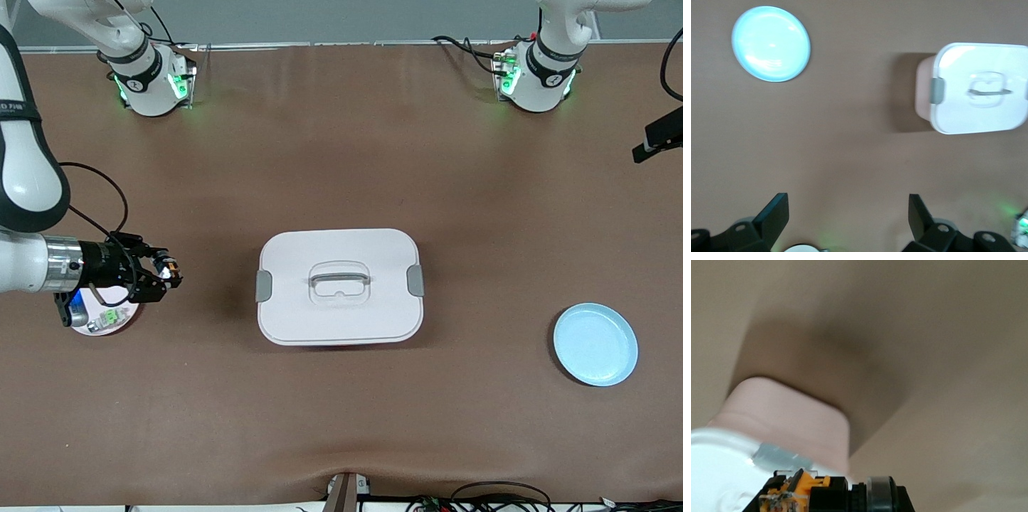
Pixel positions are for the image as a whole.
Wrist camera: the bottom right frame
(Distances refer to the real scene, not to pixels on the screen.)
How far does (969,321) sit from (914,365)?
8.8cm

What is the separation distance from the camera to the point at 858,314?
0.341 metres

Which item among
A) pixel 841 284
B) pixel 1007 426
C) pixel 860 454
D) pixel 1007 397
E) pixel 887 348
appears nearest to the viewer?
pixel 841 284

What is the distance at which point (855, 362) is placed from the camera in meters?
0.388

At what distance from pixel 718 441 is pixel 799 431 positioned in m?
0.101

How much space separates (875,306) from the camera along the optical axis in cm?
33.3

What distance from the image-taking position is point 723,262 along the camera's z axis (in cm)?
31.1

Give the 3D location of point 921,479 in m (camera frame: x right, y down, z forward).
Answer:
(0.133, 0.202, 0.574)

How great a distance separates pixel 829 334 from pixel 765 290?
0.311 feet

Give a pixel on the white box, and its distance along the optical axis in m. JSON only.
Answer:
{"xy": [757, 440], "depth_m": 0.300}

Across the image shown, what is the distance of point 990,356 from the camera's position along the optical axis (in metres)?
0.364

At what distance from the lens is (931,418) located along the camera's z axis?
0.449 meters

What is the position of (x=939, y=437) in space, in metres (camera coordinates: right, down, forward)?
(0.143, 0.093, 0.480)

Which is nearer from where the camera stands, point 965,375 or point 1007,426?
point 965,375

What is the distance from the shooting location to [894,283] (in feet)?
1.029

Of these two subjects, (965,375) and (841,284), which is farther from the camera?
(965,375)

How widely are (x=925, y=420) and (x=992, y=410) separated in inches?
4.10

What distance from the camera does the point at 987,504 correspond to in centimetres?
61.9
